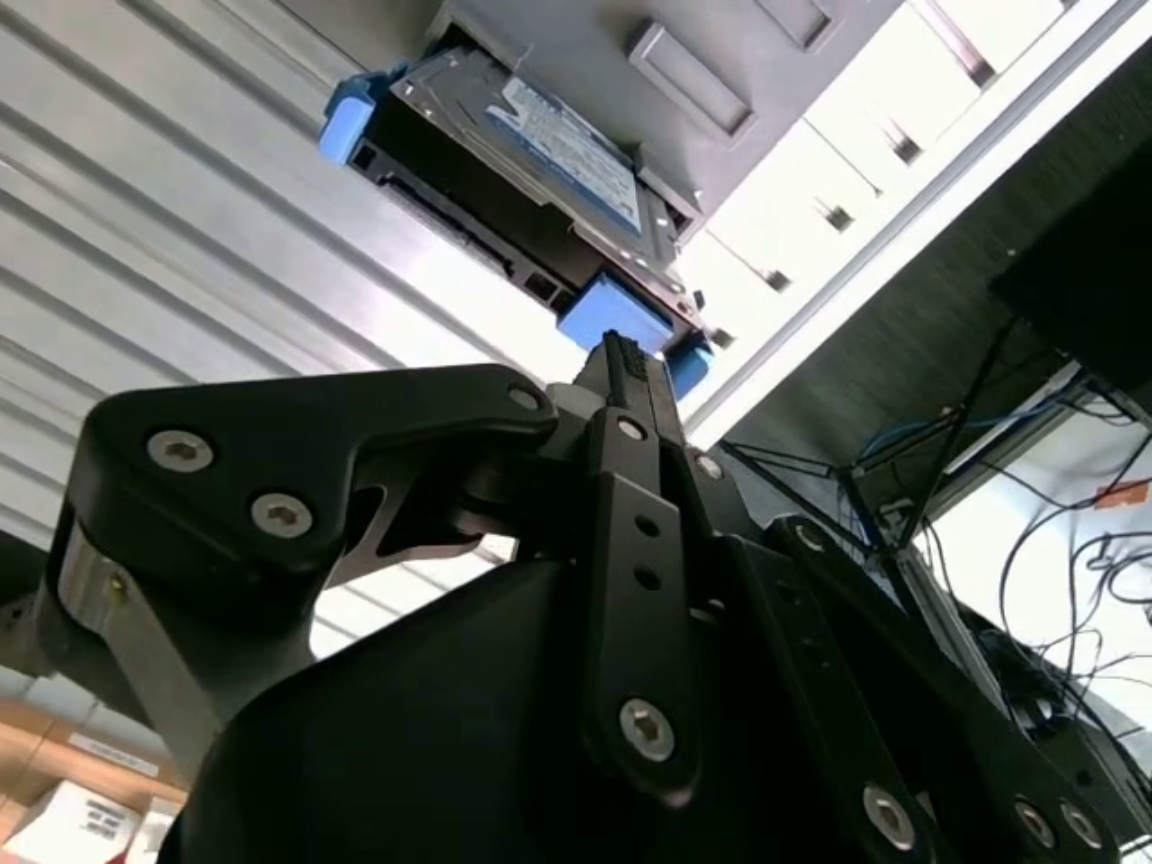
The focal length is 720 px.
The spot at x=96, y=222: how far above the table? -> 0mm.
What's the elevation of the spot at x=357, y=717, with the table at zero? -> 298mm.
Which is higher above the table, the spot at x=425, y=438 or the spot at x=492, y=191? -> The spot at x=425, y=438.
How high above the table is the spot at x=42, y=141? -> 0mm.
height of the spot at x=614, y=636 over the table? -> 285mm.
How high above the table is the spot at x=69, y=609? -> 277mm.
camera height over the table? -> 336mm.
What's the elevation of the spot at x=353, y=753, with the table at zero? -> 301mm.
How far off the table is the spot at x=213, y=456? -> 272mm.
